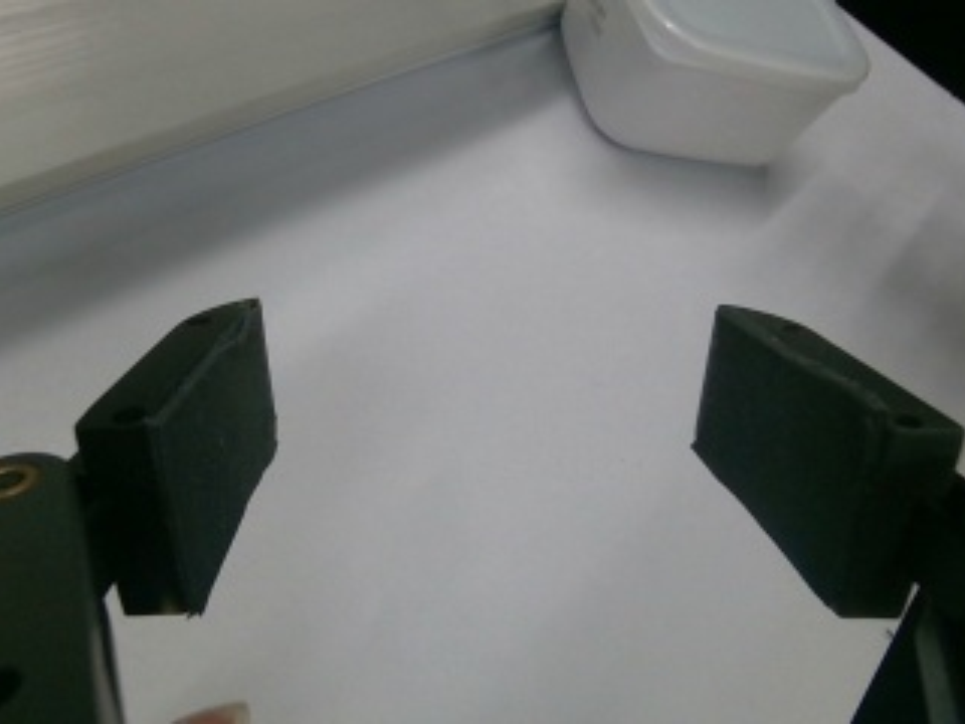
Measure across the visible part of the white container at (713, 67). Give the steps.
Physical size ≈ 12.6 cm
Opposite edges: (577, 82), (860, 82)
Size in the image = 860 - 577 = 283 px
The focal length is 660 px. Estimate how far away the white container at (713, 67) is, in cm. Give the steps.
Distance from the camera = focal length * physical size / size in the image = 660 * 12.6 / 283 = 29.4 cm
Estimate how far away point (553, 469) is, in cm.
22.3
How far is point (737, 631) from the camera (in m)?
0.214
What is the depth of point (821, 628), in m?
0.224
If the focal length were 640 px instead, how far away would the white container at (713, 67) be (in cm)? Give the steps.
Distance from the camera = focal length * physical size / size in the image = 640 * 12.6 / 283 = 28.5 cm
